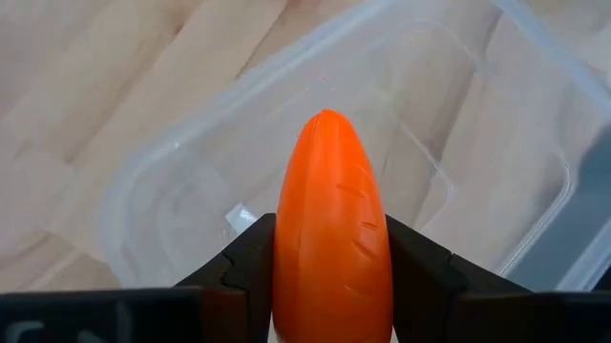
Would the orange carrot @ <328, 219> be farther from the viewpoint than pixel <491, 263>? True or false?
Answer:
false
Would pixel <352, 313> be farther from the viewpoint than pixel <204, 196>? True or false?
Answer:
false
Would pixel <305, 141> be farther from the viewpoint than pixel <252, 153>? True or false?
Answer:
false
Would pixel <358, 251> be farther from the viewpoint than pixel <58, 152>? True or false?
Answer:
false
